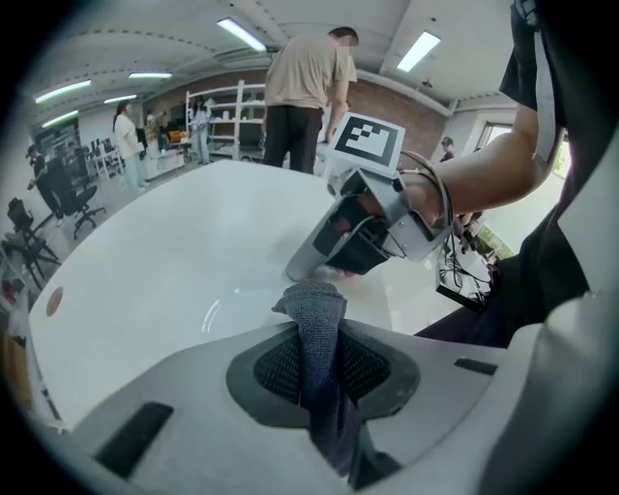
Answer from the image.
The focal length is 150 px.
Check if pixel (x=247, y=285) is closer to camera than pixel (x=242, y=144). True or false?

true

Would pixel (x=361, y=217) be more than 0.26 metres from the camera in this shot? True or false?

false

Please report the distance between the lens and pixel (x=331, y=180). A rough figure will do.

approximately 0.18 metres

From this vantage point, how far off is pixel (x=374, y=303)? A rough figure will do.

approximately 0.19 metres

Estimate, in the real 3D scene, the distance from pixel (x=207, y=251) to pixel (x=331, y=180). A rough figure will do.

approximately 0.21 metres

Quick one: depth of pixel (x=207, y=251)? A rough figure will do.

approximately 0.20 metres

